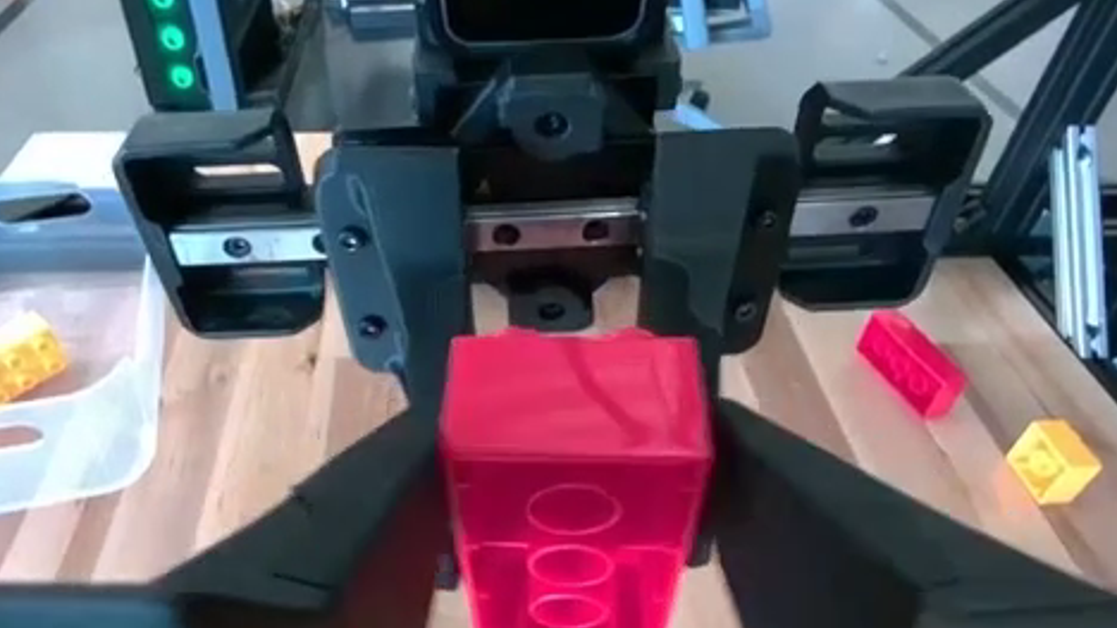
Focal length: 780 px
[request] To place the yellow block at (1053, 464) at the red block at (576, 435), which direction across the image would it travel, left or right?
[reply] left
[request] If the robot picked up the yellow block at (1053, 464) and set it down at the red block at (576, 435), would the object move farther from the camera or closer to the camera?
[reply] closer
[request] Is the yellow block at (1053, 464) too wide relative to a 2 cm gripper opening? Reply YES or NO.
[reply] YES
